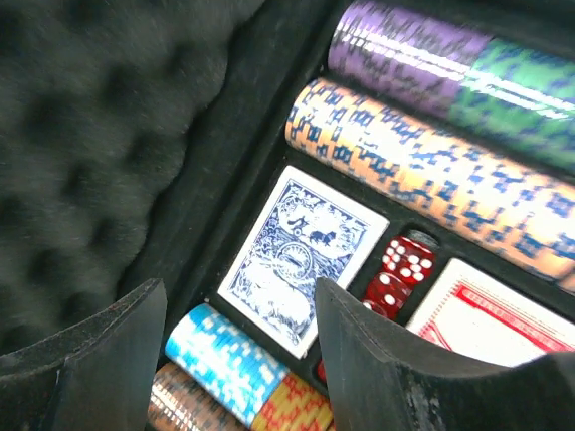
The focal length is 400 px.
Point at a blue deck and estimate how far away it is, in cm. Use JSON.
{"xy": [299, 255], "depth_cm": 22.3}
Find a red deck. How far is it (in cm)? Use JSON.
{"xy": [496, 319], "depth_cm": 17.5}
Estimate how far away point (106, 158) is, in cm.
19.9
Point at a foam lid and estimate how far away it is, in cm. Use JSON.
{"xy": [62, 144], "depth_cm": 18.4}
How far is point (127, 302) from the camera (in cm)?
11.6
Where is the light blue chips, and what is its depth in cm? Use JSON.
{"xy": [223, 360], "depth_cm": 22.0}
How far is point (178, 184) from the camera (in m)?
0.224
